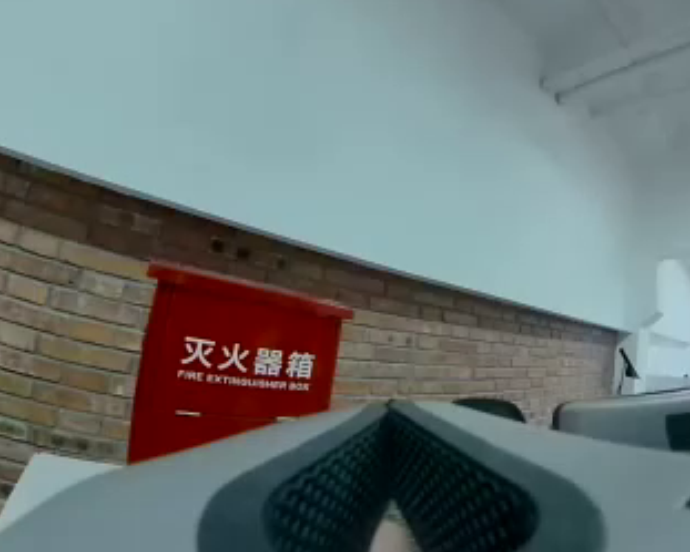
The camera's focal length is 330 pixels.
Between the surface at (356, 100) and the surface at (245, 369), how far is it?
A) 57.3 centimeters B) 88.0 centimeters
B)
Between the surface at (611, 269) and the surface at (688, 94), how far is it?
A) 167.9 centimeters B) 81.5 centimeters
A)
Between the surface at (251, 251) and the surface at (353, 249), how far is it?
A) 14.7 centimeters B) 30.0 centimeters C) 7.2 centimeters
B)
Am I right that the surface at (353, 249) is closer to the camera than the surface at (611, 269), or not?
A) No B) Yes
B)
